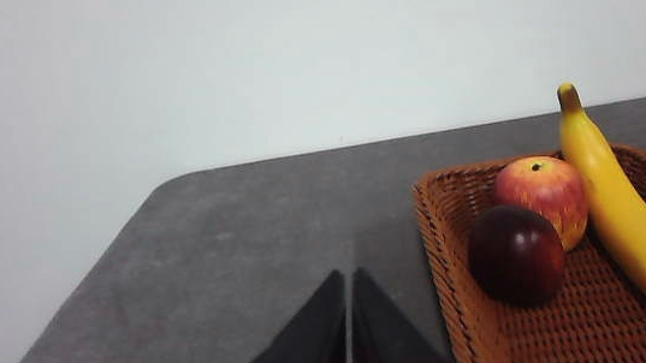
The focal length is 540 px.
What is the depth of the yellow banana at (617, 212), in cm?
37.2
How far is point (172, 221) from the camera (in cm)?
63.4
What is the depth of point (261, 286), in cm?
47.0
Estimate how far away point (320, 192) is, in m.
0.64
